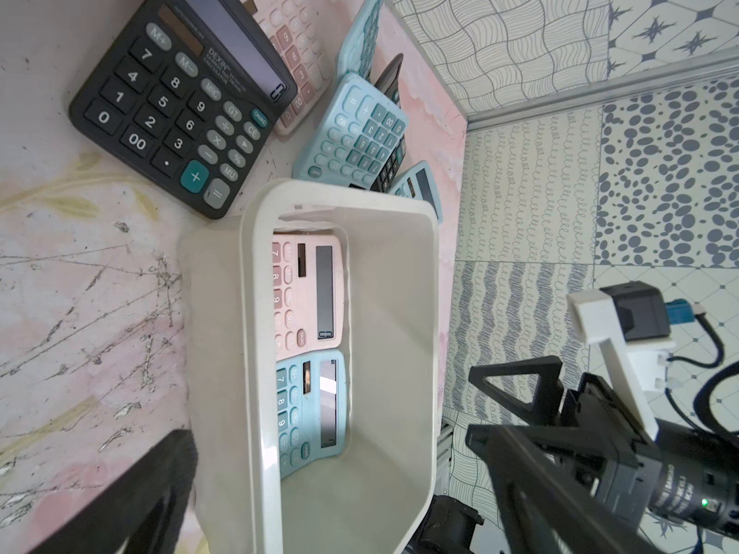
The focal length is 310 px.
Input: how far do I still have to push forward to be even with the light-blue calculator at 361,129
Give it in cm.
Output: 30cm
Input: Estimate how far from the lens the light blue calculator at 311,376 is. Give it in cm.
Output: 34cm
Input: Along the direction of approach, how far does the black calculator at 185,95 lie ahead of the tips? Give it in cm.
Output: 21cm
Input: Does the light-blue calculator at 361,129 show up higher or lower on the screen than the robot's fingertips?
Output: higher
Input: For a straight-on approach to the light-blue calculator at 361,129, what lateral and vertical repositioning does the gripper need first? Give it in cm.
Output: right 2cm, then up 6cm
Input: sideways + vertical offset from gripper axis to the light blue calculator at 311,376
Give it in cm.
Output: left 3cm, then down 16cm
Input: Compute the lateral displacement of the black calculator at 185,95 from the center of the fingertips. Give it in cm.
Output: left 12cm
